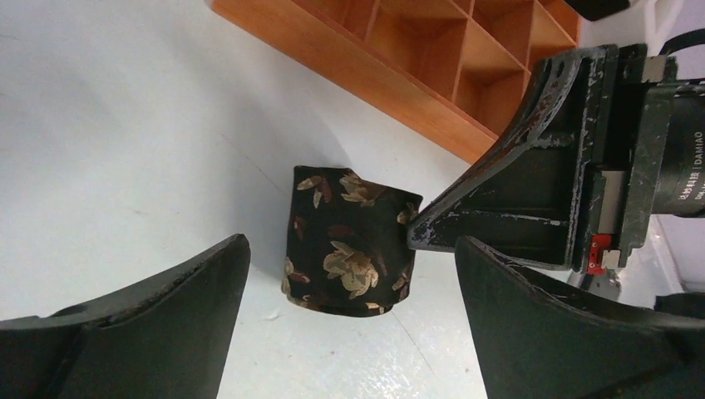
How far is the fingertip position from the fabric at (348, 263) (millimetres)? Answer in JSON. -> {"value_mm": 44}
